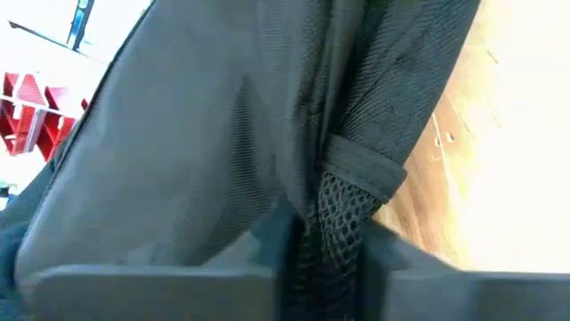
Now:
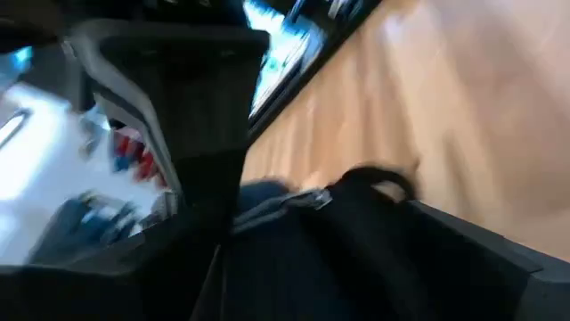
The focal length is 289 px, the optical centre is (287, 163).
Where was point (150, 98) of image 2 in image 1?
moved
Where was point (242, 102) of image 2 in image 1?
moved
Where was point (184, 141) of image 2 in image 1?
moved
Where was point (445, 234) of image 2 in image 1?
on the gripper
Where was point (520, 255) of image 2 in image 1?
on the gripper
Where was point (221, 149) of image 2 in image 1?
moved
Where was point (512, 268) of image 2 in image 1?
on the gripper
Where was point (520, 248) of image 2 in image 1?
on the gripper
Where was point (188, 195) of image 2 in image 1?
moved
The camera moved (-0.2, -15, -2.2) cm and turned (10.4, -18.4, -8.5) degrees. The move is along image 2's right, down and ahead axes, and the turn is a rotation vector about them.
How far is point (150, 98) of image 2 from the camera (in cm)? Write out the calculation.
Same point in image 1: it moved, so can't triangulate
Depth ~ 9.6 cm
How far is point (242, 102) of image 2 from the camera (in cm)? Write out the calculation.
Same point in image 1: it moved, so can't triangulate
Depth ~ 10.3 cm
